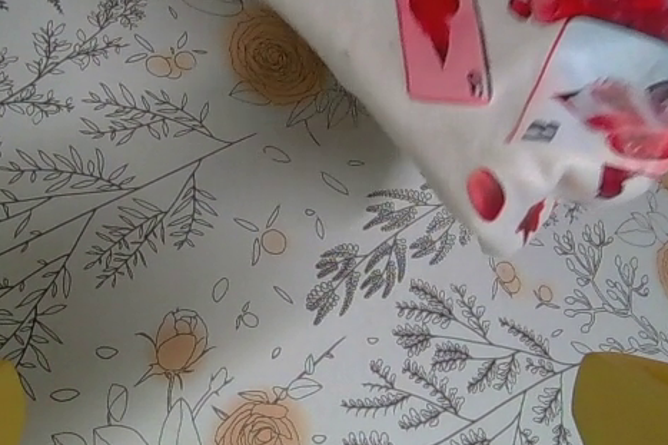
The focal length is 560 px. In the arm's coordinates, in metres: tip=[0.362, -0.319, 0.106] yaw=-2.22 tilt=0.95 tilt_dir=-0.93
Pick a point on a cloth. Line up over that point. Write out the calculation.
Cloth: at (538, 45)
Where the gripper would land: (197, 409)
Gap right in the picture ≈ 0.058 m
Gap up in the picture ≈ 0.077 m
Picture right, in the arm's axes = (cos(yaw), sin(yaw)) = (cos(-2.22), sin(-2.22)) = (-0.605, -0.797)
Picture up, in the arm's axes = (-sin(yaw), cos(yaw)) = (0.797, -0.605)
Move = gap right × picture right + gap up × picture up = 0.058 × (-0.605, -0.797) + 0.077 × (0.797, -0.605) = (0.026, -0.093) m
Target = tip + move = (0.362, -0.319) + (0.026, -0.093) = (0.388, -0.412) m
Distance to move = √(0.026² + (-0.093)²) = 0.097 m
Lined up before moving (within 0.02 m)? 0.097 ≥ 0.02, so no
